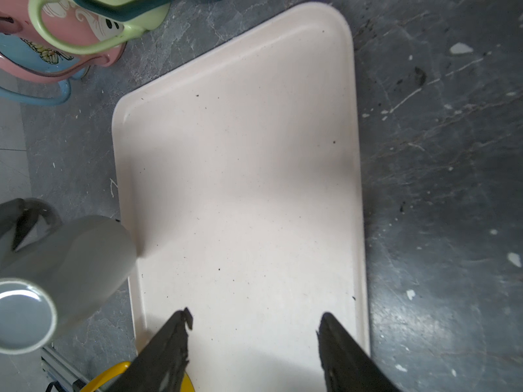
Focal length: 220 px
Query: To slide the pink mug at column 71, row 22 toward the centre of the photo, which side of it should I push, right or left?
Result: Left
Query: Sweeping a vertical line from the image's left edge toward its right, would it reach the handle at column 132, row 31 before the blue mug at column 28, row 53?
Result: No
Query: To move the handle at column 132, row 31 closer to the middle of the picture, which way would it have to go, left or right?
Result: Right
Query: In an unaltered print of this photo, which half, left or right, should you tell a friend to check for the pink mug at column 71, row 22?
Result: Left
